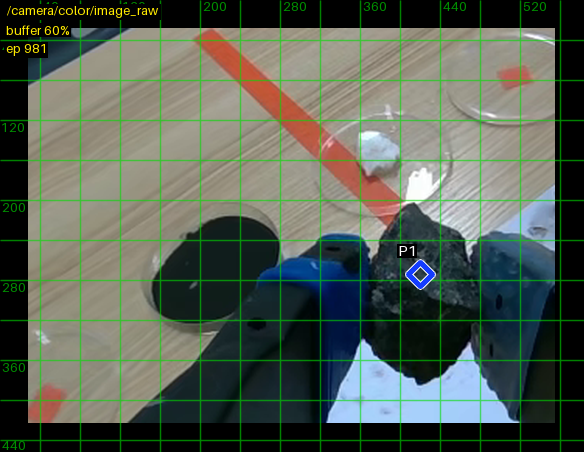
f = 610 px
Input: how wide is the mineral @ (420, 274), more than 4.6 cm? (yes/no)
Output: no
